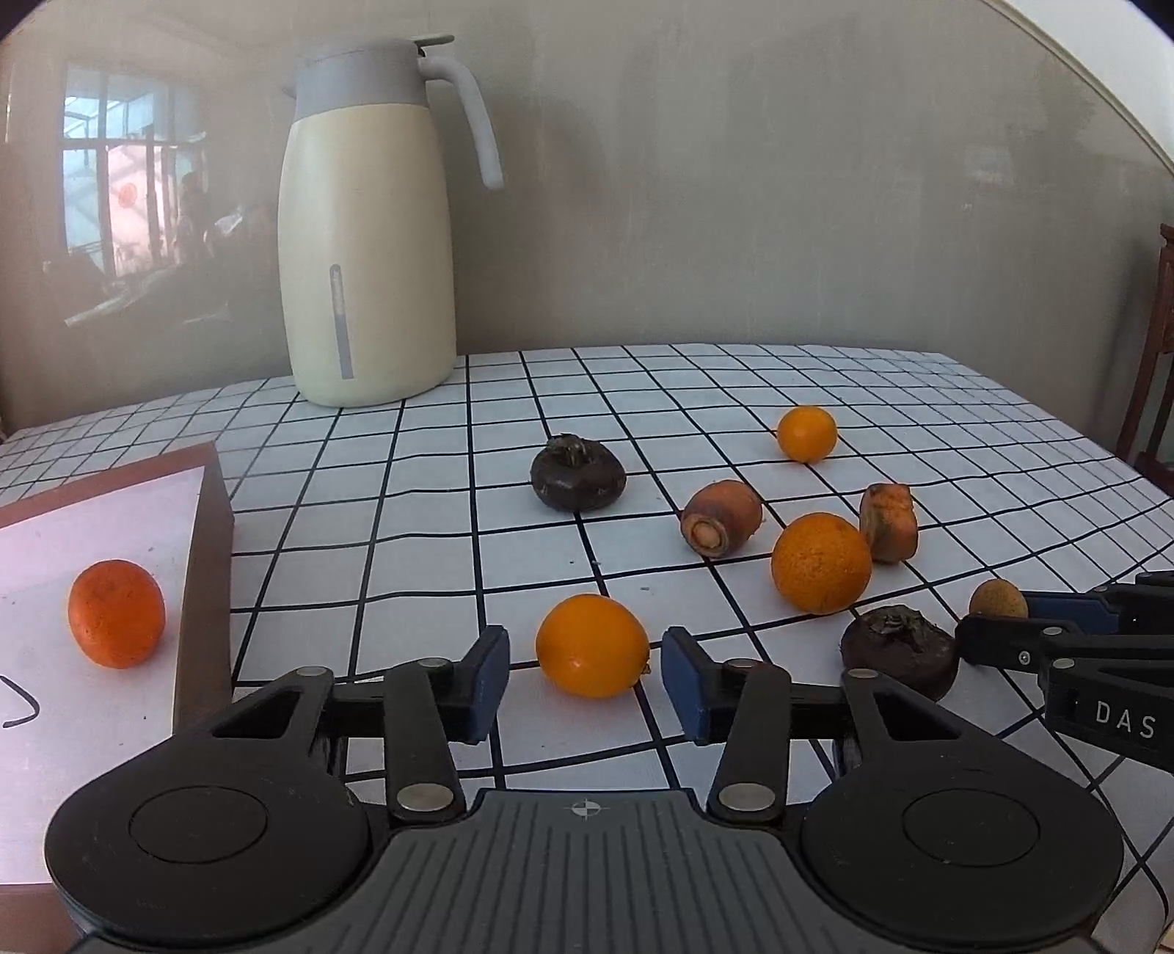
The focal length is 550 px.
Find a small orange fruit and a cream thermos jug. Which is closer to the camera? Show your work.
Small orange fruit: pixel (593, 647), depth ≈ 15.3 cm
Cream thermos jug: pixel (365, 243), depth ≈ 30.6 cm
Depths: 15.3 < 30.6
Answer: small orange fruit
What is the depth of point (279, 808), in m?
0.052
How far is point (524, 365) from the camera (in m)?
0.441
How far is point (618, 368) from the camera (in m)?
0.435
